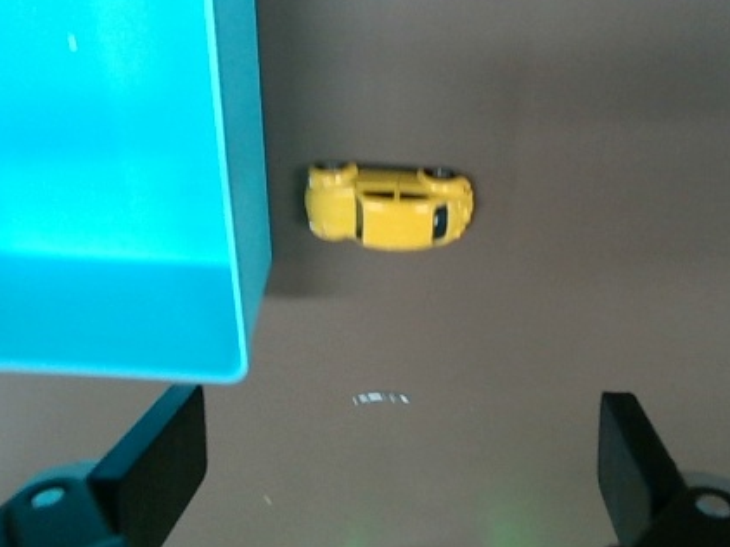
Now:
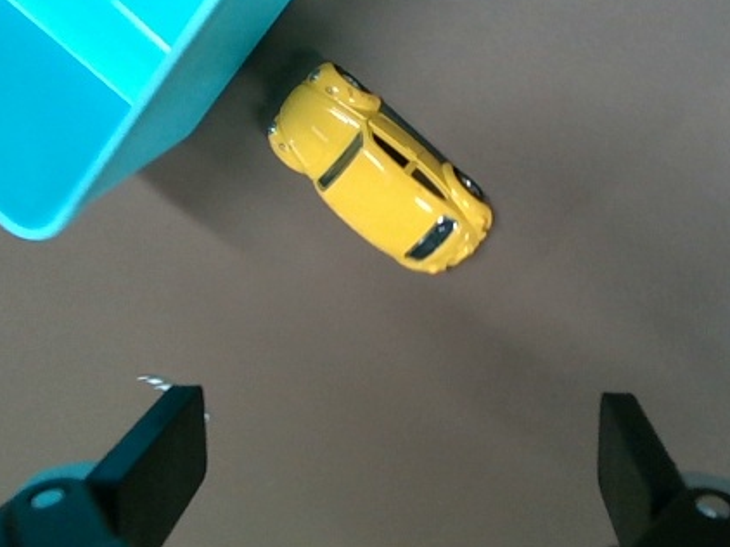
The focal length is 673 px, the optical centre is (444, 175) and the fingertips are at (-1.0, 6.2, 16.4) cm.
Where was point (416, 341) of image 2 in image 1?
[482, 278]
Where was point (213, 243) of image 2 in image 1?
[333, 303]
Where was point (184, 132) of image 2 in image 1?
[268, 257]
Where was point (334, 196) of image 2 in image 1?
[370, 239]
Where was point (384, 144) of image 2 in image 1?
[373, 192]
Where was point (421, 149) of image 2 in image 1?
[397, 175]
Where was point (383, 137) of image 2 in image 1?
[370, 188]
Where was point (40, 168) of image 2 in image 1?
[213, 338]
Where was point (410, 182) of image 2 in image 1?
[403, 201]
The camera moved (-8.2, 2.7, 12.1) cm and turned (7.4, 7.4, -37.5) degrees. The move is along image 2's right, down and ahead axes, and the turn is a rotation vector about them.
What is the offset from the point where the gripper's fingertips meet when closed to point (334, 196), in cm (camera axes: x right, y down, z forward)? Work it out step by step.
In image 1: (370, 239)
Lens distortion: small
Without the rotation = (370, 239) rotated by (-7.4, -7.4, 37.5) degrees = (231, 235)
Parallax in x = 231 - 334 = -103 px
Pixels from centre = 231 - 444 = -213 px
Depth = (focal length · move right - pixels from centre · move ahead) / parallax = (673 · (-8.2) - (-213) · 12.1) / (-103) = (-5518.6 - (-2577.3)) / (-103) = -2941.3 / (-103) = 28.6 cm
Right of the camera = (x - centre x) · depth / focal length = (334 - 444) · 28.6 / 673 = -4.7 cm
Down from the camera = (y - centre y) · depth / focal length = (196 - 175) · 28.6 / 673 = 0.9 cm
From the fingertips = (right, down, depth) - fingertips = (-4.7, 0.9, 28.6) - (-1.0, 6.2, 16.4) = (-3.7, -5.3, 12.2) cm
Is that point where the fingertips would close? no
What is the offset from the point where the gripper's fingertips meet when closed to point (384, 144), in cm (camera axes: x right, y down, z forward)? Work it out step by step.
In image 1: (373, 192)
Lens distortion: small
Without the rotation = (373, 192) rotated by (-7.4, -7.4, 37.5) degrees = (265, 199)
Parallax in x = 265 - 384 = -119 px
Pixels from centre = 265 - 444 = -179 px
Depth = (focal length · move right - pixels from centre · move ahead) / parallax = (673 · (-8.2) - (-179) · 12.1) / (-119) = (-5518.6 - (-2165.9)) / (-119) = -3352.7 / (-119) = 28.2 cm
Right of the camera = (x - centre x) · depth / focal length = (384 - 444) · 28.2 / 673 = -2.5 cm
Down from the camera = (y - centre y) · depth / focal length = (144 - 175) · 28.2 / 673 = -1.3 cm
From the fingertips = (right, down, depth) - fingertips = (-2.5, -1.3, 28.2) - (-1.0, 6.2, 16.4) = (-1.5, -7.5, 11.8) cm
Is that point where the fingertips would close? no
